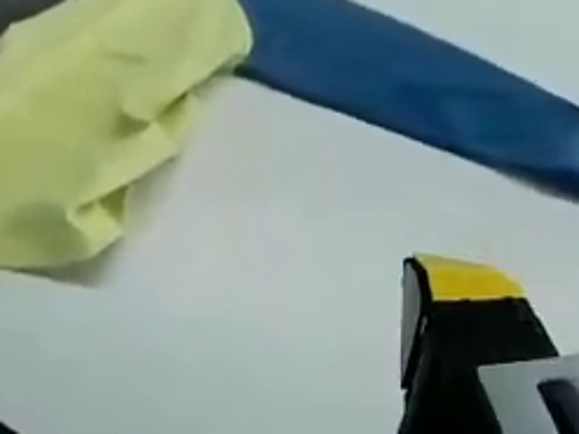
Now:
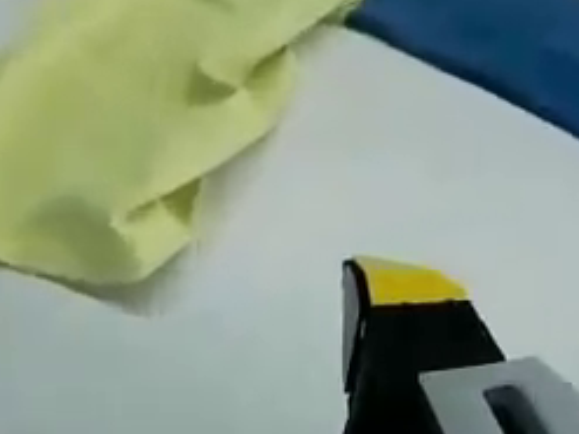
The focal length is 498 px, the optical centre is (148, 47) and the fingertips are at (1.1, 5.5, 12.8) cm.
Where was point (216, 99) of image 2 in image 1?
[135, 131]
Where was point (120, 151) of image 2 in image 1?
[65, 173]
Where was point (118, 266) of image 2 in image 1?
[73, 248]
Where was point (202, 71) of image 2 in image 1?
[124, 111]
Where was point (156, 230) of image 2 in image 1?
[97, 224]
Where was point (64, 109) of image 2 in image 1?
[19, 146]
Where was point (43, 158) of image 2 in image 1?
[6, 181]
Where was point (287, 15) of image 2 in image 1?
[189, 68]
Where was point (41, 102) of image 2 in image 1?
[1, 141]
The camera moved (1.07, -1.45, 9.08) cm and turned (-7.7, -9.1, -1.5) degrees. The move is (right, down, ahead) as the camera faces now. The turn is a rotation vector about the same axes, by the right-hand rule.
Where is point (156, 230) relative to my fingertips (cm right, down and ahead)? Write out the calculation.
Match in image 1: (97, 224)
Lens distortion: small
Corrected for the turn = (97, 224) rotated by (7.7, 9.1, 1.5) degrees = (173, 151)
Disparity in y = 151 - 230 = -79 px
Pixels from centre = 151 - 47 = 104 px
Depth = (focal length * move down - pixels from centre * move ahead) / disparity = (498 * (-1.45) - 104 * 9.08) / (-79) = (-722.1 - 944.32) / (-79) = -1666.42 / (-79) = 21.1 cm
Right of the camera ~ 0.4 cm
Down from the camera ~ 8.2 cm
From the fingertips = (right, down, depth) - fingertips = (0.4, 8.2, 21.1) - (1.1, 5.5, 12.8) = (-0.7, 2.7, 8.3) cm
If I closed now, would that point be between the fingertips? no
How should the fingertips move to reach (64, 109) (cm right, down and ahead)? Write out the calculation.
Match in image 1: (19, 146)
Lens distortion: too large to triangulate
Estimated depth ~ 31.1 cm
Right of the camera = (x - centre x) * depth / focal length = (64 - 148) * 31.1 / 498 = -5.2 cm
Down from the camera = (y - centre y) * depth / focal length = (109 - 47) * 31.1 / 498 = 3.9 cm
From the fingertips = (right, down, depth) - fingertips = (-5.2, 3.9, 31.1) - (1.1, 5.5, 12.8) = (-6.3, -1.6, 18.3) cm
If I closed now, would that point be between the fingertips? no
